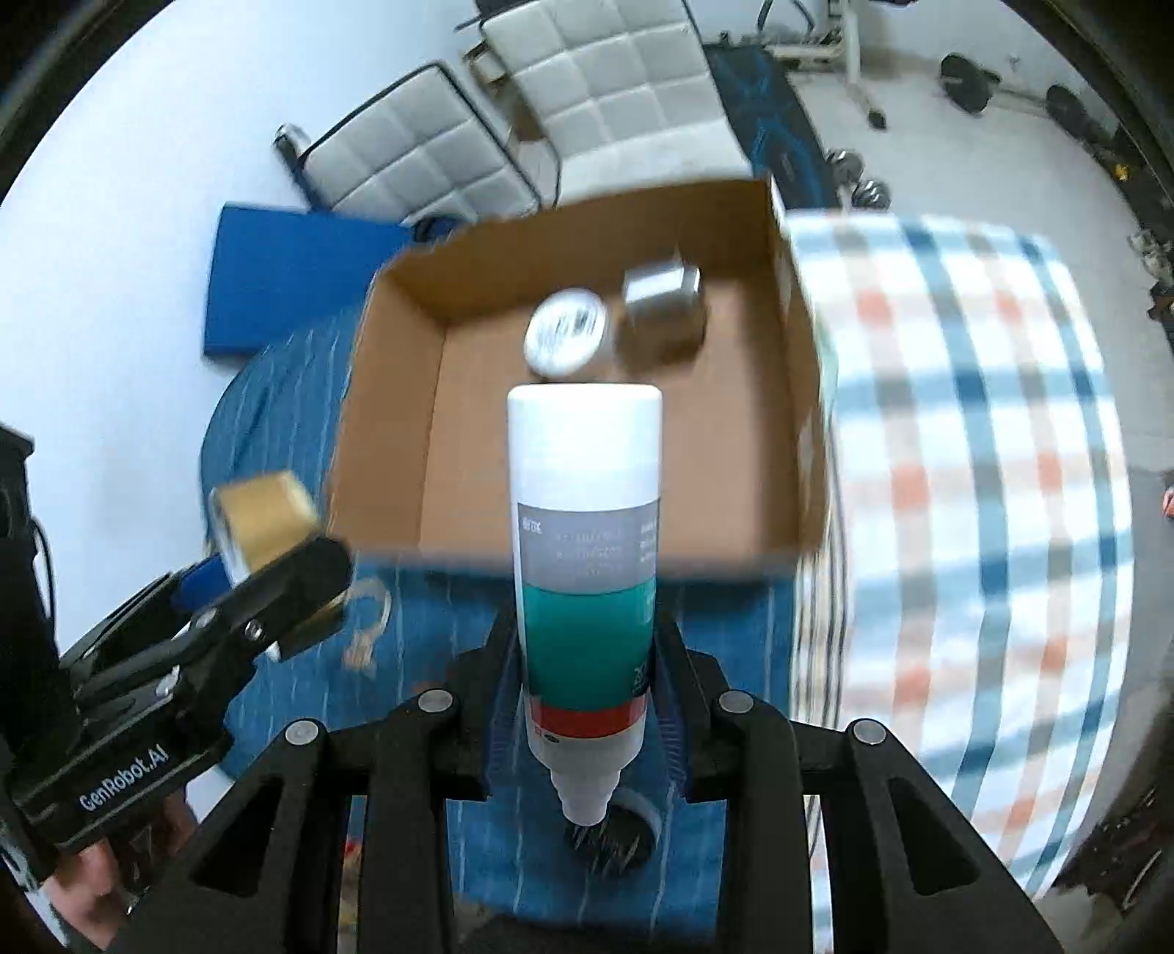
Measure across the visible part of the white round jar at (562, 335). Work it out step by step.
Actual size ~ 6.8 cm
Edges: (525, 335), (612, 335)
Apparent size = 612 - 525 = 87 px
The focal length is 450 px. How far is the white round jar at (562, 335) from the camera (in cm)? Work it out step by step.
Depth = focal length * actual size / apparent size = 450 * 6.8 / 87 = 35.2 cm
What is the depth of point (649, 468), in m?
0.087
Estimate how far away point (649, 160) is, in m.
0.752
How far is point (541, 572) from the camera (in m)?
0.091
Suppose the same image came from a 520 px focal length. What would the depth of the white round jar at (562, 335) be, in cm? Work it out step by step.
Depth = focal length * actual size / apparent size = 520 * 6.8 / 87 = 40.6 cm
